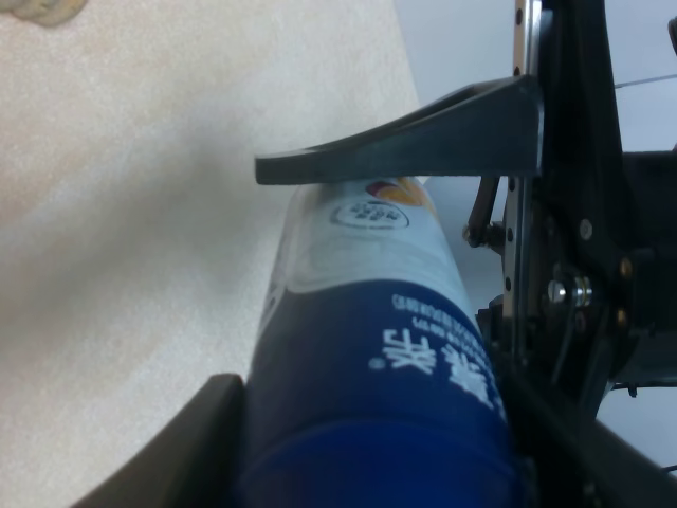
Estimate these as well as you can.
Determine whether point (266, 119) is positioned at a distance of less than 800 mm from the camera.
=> Yes.
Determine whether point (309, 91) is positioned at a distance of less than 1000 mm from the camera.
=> Yes.
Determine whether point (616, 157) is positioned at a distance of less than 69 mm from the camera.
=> No.
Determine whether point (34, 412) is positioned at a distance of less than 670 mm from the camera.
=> Yes.
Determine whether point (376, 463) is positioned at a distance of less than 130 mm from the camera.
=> Yes.
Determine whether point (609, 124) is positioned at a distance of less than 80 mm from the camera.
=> No.
